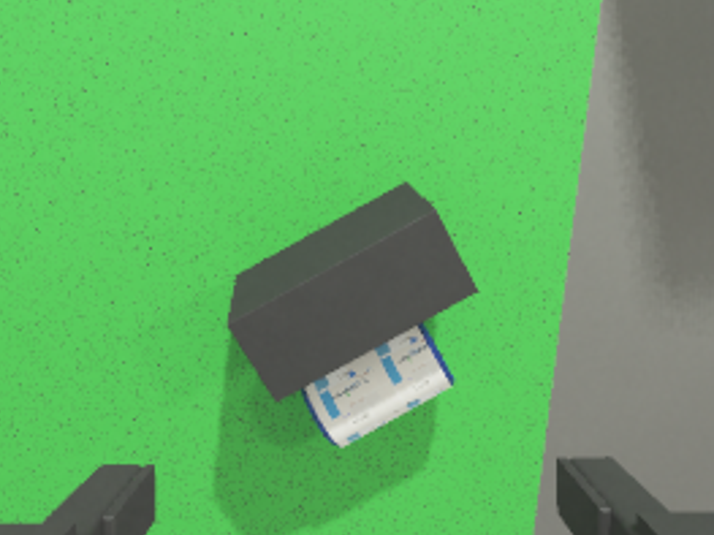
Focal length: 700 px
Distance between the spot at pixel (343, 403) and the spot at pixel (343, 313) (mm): 97
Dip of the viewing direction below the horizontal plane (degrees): 72
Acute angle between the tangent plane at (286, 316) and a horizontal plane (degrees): 0
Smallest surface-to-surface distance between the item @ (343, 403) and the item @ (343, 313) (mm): 17
